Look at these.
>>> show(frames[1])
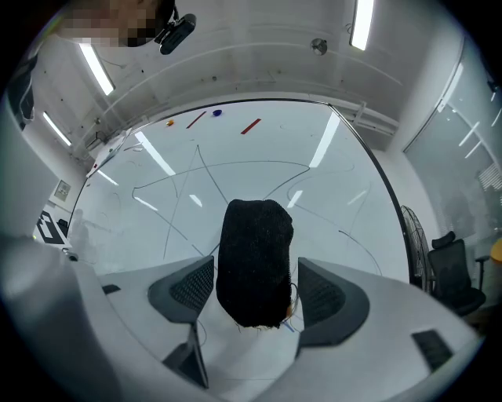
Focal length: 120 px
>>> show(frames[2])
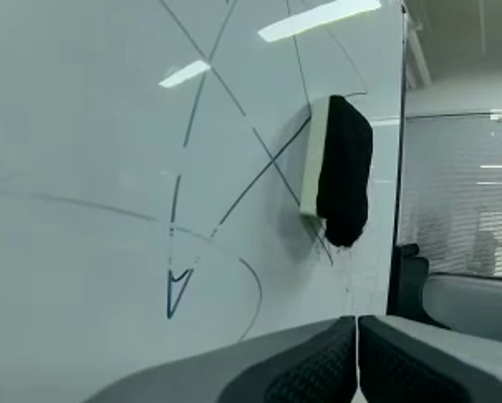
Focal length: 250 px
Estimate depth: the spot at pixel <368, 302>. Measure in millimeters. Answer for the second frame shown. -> About 346 mm.
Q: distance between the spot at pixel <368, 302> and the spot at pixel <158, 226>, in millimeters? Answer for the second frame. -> About 339 mm.
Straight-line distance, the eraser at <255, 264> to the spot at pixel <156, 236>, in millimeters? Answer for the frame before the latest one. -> About 169 mm.
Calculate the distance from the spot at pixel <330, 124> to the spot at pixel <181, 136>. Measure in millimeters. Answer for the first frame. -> About 413 mm.
